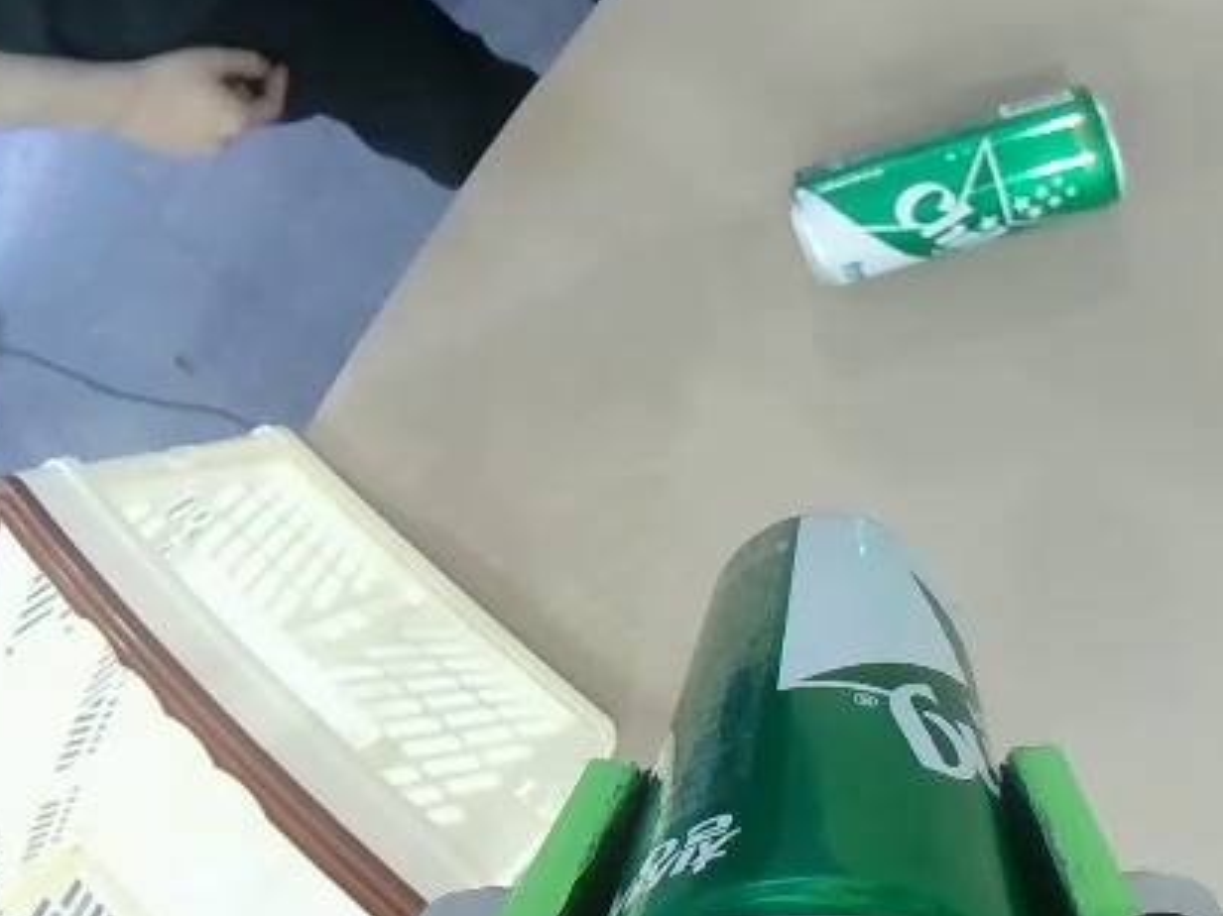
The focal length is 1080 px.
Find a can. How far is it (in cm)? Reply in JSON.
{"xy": [873, 215], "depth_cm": 41.7}
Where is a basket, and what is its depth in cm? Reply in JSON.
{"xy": [224, 724], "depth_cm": 33.5}
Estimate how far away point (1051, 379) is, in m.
0.457
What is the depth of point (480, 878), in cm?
36.2
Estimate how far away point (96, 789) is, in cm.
59.7
